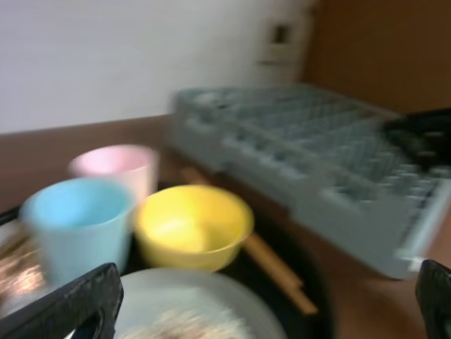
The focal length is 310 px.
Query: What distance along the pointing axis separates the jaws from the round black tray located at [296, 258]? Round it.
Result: 21cm
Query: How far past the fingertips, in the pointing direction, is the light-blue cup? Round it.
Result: 17cm
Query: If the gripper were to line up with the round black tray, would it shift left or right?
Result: Right
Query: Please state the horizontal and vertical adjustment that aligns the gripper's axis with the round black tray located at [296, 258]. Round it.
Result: 3cm right / 19cm down
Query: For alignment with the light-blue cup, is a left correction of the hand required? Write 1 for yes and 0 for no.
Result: 1
